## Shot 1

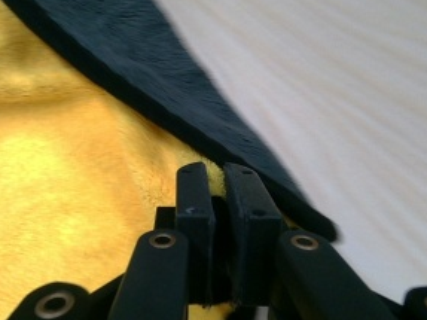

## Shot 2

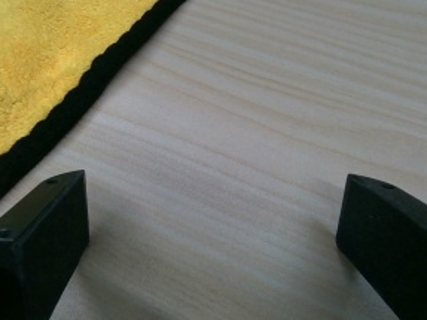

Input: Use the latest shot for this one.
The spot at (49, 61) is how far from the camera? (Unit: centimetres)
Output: 13.2 cm.
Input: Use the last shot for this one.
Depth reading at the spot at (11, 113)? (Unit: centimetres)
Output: 11.7 cm.
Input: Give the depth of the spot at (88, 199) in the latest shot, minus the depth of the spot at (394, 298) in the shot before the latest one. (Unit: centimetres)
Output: -2.9 cm.
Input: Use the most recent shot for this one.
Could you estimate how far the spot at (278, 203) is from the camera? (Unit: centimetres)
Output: 11.1 cm.
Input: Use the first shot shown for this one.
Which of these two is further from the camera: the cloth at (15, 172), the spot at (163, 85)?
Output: The spot at (163, 85).
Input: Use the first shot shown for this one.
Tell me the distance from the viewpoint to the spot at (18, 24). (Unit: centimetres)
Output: 16.4 cm.
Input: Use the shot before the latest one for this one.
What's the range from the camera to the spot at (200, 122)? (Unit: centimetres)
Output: 15.8 cm.
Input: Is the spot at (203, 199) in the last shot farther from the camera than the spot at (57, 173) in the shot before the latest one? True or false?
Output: False.
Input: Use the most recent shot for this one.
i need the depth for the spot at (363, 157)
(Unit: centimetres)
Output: 12.4 cm.
